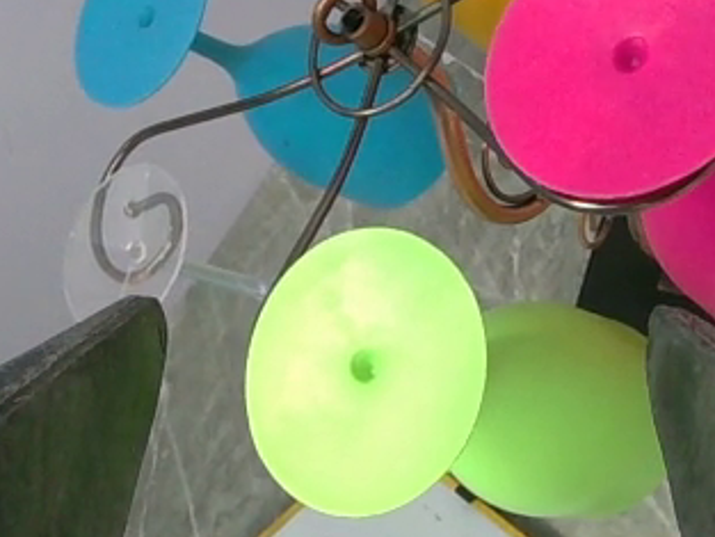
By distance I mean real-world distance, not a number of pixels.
From the point at 556,133 to the point at 547,405 it is eleven centimetres.
Depth comparison of the point at 588,396 and the point at 574,106: the farther is the point at 588,396.
The image puts the point at 407,76 at a depth of thirty-two centimetres.
Relative to the camera, the point at 556,133 sits at a depth of twenty-one centimetres.
The range from the camera to the point at 547,405 is twenty-nine centimetres.
The camera is separated from the point at 323,389 by twenty-five centimetres.
